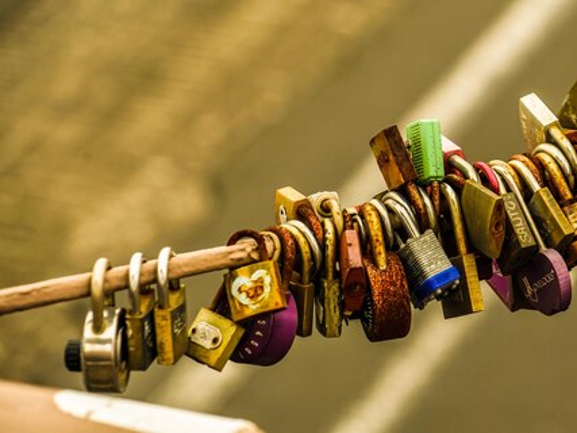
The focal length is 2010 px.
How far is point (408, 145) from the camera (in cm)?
116.1
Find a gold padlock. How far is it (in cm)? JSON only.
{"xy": [254, 282], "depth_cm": 108.3}
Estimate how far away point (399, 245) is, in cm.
113.9
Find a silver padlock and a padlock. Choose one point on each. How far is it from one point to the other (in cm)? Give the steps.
Silver padlock: at (102, 340), depth: about 104.3 cm
Padlock: at (383, 284), depth: about 111.5 cm
Gap across the image: about 14.6 cm
Depth gap = 111.5 - 104.3 = 7.2 cm
Straight-line distance = sqrt(gap across the image^2 + depth gap^2) = sqrt(14.6^2 + 7.2^2) = 16.3 cm
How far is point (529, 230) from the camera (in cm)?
114.5
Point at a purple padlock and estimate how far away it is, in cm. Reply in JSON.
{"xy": [268, 336], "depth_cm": 110.0}
